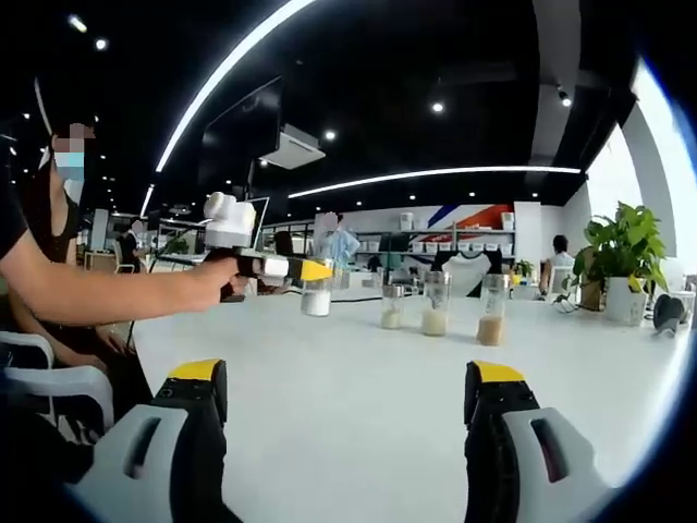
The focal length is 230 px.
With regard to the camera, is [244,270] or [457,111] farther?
[457,111]

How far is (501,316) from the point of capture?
31.5cm

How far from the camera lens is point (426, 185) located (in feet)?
16.115

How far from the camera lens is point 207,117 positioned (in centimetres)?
254.2

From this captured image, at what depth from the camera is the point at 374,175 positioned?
4669mm

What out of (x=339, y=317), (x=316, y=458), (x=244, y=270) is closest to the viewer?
(x=316, y=458)

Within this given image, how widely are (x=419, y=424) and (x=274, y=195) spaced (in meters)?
2.150

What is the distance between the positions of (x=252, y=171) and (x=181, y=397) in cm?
101.1

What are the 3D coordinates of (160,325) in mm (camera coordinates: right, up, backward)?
(-316, -109, -289)

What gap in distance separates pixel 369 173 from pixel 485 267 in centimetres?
403.6

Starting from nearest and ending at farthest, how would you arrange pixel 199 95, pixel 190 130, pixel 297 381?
pixel 297 381
pixel 199 95
pixel 190 130

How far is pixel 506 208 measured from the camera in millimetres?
4164

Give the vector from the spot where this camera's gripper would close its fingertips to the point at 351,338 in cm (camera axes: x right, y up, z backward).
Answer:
(-0.2, -7.5, -24.9)

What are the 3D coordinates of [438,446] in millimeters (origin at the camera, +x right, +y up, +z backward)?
(64, -127, -111)

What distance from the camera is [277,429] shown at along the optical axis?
128 millimetres

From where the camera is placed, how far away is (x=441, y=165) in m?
3.855

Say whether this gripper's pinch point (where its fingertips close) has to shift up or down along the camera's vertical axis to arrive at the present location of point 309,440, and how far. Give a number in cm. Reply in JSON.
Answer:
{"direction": "down", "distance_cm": 6.7}

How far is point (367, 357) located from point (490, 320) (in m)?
0.215

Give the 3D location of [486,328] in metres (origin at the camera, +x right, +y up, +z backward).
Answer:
(0.235, -0.112, -0.323)

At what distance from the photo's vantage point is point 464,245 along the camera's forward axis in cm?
455.3

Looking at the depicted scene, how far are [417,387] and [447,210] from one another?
552.6cm

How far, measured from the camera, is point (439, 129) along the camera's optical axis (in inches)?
110.21

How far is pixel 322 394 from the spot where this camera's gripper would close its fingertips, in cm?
9.7

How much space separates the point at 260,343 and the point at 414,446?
0.259 metres

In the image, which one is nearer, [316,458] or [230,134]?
[316,458]

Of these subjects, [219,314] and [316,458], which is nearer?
[316,458]

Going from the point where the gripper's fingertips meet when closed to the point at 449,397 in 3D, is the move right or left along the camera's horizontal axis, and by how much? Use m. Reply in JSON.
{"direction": "right", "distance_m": 0.088}
